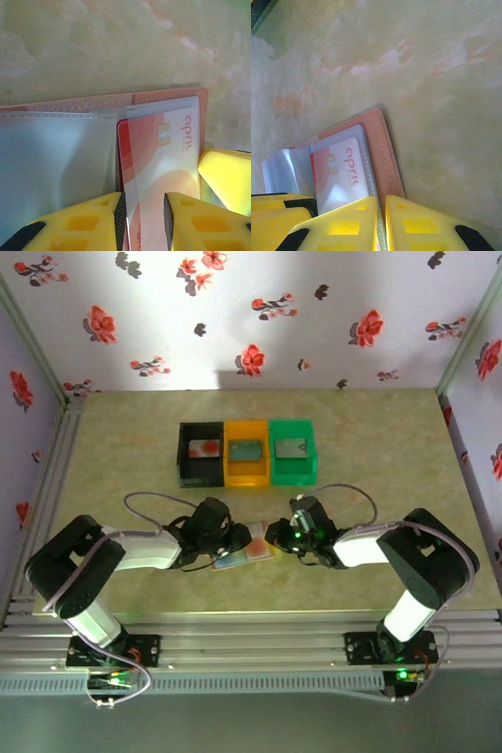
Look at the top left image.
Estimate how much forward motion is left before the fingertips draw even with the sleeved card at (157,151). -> Depth-wise, along the approach, the sleeved card at (157,151) lies in front of the fingers by 2 cm.
